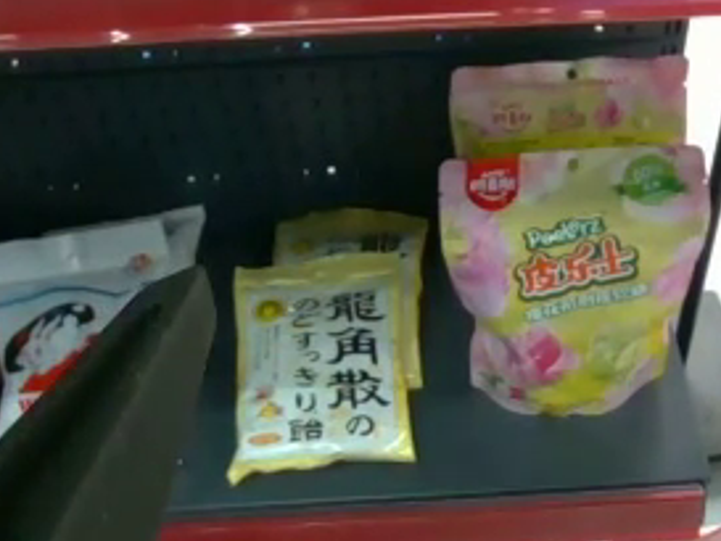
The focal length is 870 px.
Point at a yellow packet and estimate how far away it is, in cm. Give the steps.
Location: (323, 391)
Opposite edges: (239, 373), (397, 361)
Span in pixels = sqrt((397 - 239)^2 + (373 - 361)^2) = 158 px
Real span: about 11.7 cm
Distance from the camera = focal length * real span / span in pixels = 870 * 11.7 / 158 = 64.4 cm
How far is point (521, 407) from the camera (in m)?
0.65
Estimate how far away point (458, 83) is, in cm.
58.3
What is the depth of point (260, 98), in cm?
69.4
